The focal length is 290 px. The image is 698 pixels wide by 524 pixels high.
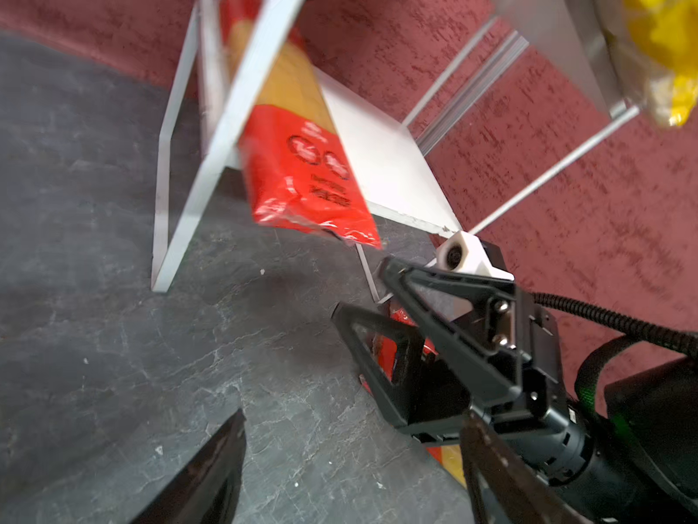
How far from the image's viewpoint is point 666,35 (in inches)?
5.37

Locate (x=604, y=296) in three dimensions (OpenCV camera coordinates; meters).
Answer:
(0.453, 0.057, 0.514)

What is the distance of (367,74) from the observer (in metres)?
0.55

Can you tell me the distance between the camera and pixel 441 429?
0.543 feet

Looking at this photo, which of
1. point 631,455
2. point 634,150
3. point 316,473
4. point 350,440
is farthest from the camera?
point 634,150

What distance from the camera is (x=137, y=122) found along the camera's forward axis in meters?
0.35

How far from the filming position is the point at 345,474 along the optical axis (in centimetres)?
28.4

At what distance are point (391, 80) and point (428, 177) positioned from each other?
0.30 m

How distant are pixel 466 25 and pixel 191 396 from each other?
693 mm

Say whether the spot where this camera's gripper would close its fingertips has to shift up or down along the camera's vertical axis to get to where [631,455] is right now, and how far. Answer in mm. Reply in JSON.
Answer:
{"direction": "down", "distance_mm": 44}

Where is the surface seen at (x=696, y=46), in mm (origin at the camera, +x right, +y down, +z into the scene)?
(167, -97, 138)

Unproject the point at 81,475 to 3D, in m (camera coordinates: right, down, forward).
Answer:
(-0.167, 0.124, 0.186)

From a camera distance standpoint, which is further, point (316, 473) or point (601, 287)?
point (601, 287)

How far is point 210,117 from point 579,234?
629mm

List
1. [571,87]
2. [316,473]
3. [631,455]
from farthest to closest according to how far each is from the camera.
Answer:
[571,87]
[316,473]
[631,455]

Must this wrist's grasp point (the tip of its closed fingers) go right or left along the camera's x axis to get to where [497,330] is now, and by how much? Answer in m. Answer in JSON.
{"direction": "right", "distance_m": 0.076}

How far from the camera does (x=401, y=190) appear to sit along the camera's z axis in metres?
0.30

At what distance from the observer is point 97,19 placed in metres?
0.35

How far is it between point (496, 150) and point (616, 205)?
243 mm

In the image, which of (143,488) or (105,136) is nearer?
(143,488)

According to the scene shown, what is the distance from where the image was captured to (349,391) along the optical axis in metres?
0.34

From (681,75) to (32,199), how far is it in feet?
1.53

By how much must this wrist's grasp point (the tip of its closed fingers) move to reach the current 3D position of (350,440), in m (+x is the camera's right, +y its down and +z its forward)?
(0.001, 0.122, 0.211)

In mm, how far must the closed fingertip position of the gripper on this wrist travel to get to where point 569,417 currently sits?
104

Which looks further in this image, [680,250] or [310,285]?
[680,250]

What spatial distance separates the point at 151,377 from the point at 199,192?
0.15 m

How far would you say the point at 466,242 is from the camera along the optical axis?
230 millimetres
